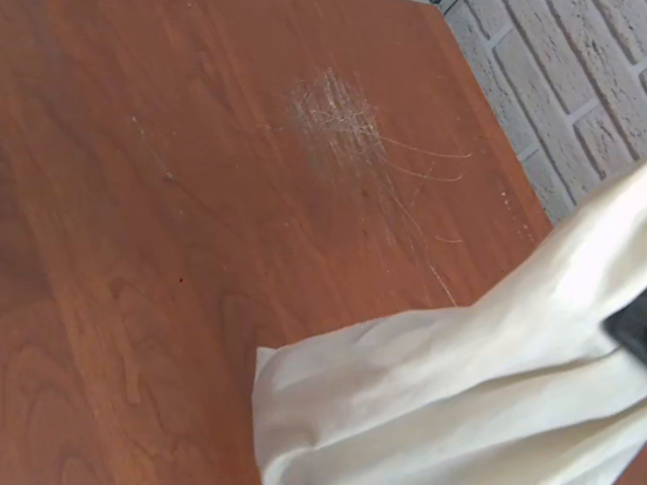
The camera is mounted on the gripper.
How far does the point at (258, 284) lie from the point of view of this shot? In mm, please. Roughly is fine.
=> 435 mm.
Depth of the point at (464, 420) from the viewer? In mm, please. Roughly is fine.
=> 192 mm.
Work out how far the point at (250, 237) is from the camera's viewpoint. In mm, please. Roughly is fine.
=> 447 mm.
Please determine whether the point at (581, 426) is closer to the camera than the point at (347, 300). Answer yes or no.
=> Yes.
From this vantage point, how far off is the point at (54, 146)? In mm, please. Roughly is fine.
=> 392 mm.
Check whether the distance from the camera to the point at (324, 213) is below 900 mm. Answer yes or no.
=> Yes.
